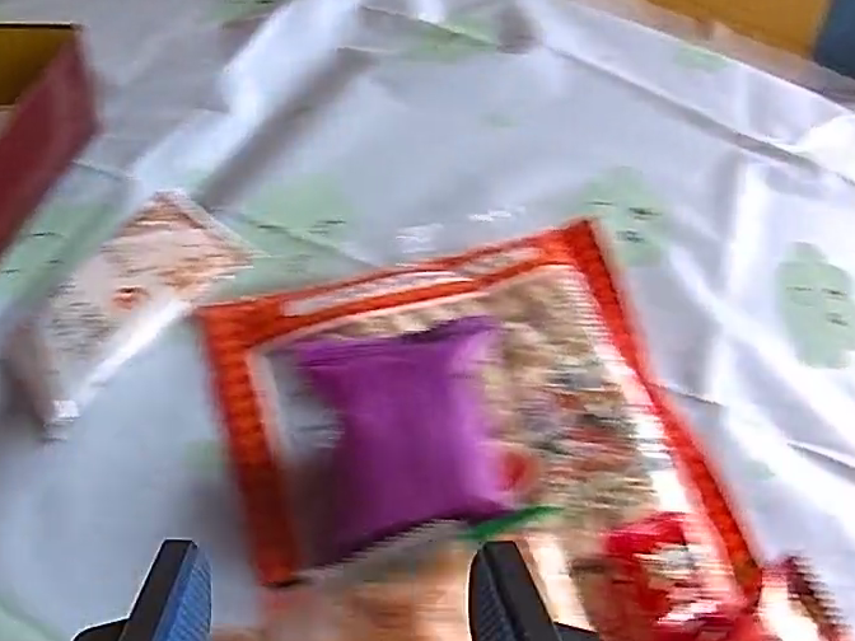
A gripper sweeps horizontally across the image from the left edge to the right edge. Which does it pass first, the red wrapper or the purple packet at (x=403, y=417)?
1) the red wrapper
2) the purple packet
2)
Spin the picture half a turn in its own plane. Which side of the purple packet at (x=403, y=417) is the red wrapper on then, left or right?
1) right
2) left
2)
